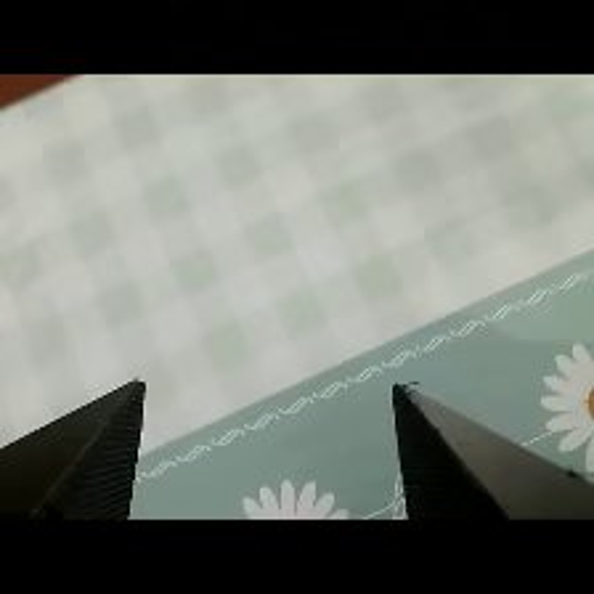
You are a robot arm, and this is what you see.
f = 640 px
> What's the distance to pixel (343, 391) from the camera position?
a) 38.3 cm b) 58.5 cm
b
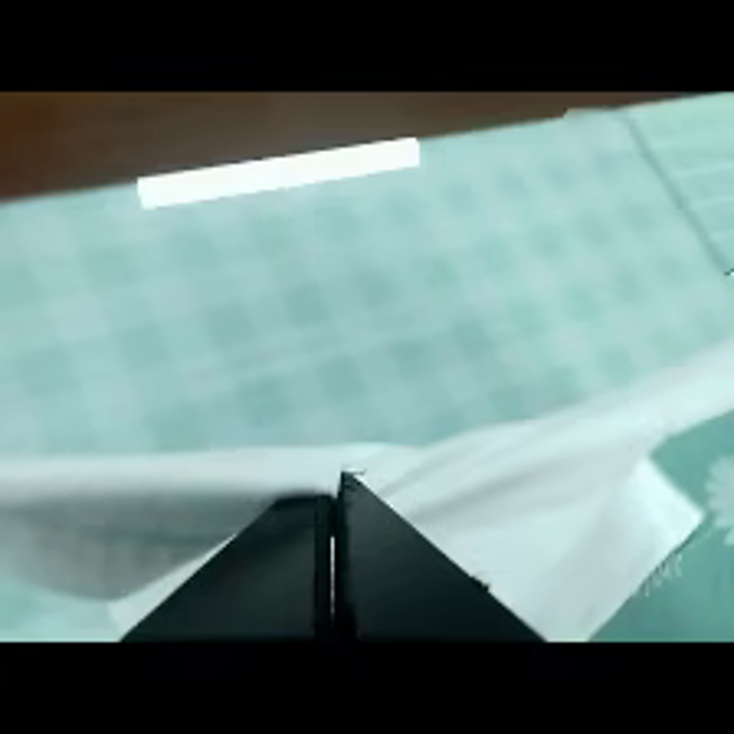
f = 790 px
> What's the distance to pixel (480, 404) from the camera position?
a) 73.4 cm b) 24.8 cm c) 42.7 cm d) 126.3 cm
a
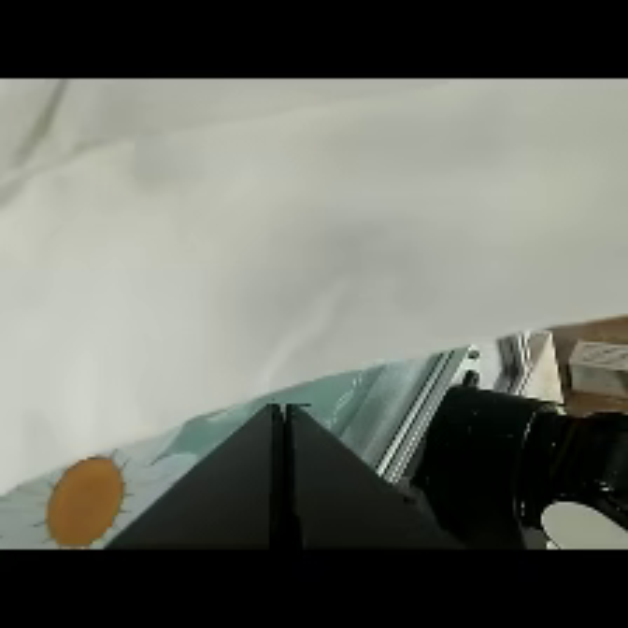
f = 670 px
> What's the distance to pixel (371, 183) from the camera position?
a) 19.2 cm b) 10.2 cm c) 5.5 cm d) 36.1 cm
d
